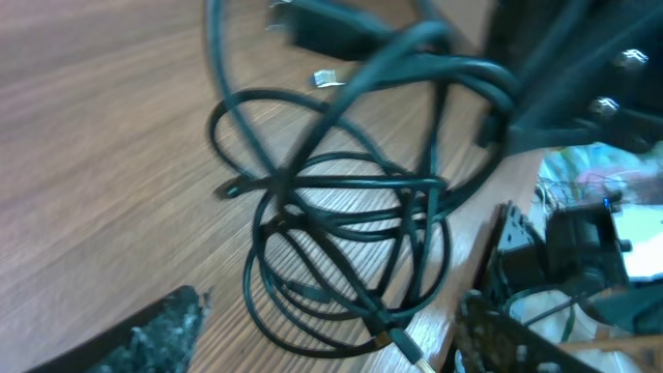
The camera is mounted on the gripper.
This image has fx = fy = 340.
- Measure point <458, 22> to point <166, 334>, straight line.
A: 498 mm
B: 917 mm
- B
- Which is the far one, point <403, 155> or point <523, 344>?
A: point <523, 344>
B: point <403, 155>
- B
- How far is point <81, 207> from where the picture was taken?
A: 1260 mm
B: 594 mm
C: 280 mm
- C
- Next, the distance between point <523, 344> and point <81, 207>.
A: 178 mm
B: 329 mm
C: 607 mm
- B
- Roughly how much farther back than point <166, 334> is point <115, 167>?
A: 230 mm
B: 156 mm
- A
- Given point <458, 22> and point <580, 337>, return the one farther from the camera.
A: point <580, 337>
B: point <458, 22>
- A
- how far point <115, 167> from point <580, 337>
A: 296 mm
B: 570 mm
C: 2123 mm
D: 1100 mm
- C
